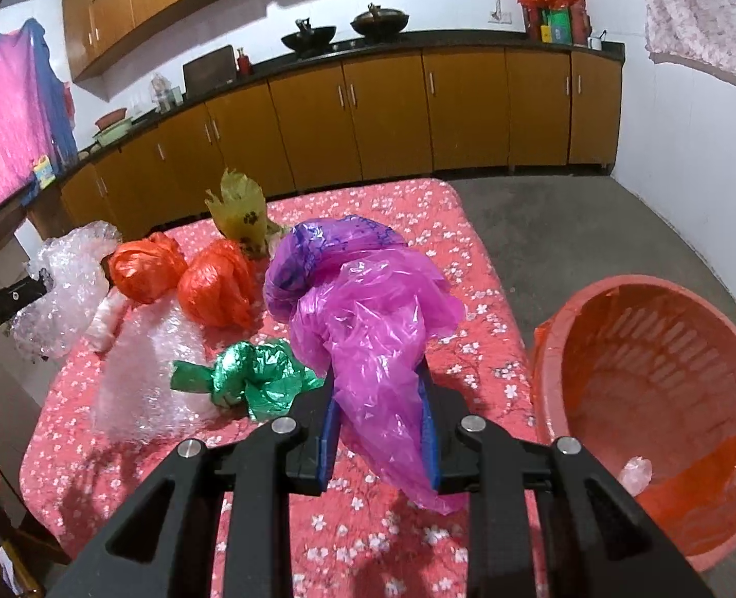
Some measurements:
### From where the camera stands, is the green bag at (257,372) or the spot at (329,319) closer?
spot at (329,319)

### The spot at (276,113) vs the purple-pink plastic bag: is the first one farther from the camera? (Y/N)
Y

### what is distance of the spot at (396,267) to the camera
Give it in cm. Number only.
10.7

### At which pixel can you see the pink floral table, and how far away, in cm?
(473,270), 27.8 cm

